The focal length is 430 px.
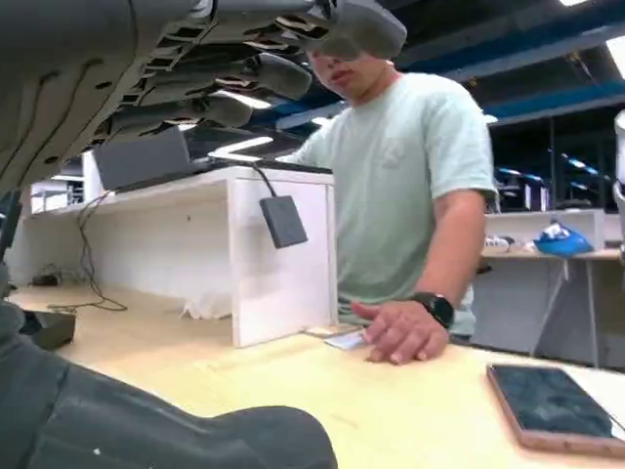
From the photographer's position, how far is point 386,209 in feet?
2.762

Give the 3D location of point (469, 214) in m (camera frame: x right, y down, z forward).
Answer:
(0.254, -0.032, 0.698)

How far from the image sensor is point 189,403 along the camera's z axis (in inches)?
14.89

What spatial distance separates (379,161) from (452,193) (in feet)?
0.583

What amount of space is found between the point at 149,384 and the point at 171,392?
0.040m

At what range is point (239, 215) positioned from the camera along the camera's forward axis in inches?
21.88

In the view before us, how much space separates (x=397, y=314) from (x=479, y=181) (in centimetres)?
31.9

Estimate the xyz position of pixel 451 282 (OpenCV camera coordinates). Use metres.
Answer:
(0.207, 0.072, 0.639)

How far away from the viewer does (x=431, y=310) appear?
57.8 cm

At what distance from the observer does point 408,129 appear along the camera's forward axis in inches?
32.26

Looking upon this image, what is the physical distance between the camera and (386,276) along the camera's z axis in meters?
0.858

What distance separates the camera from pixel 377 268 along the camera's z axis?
86.2 cm

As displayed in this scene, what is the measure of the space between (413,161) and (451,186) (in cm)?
11.3

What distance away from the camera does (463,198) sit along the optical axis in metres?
0.713

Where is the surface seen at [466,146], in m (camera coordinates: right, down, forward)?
(0.268, -0.154, 0.751)

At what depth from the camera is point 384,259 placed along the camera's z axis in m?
0.853
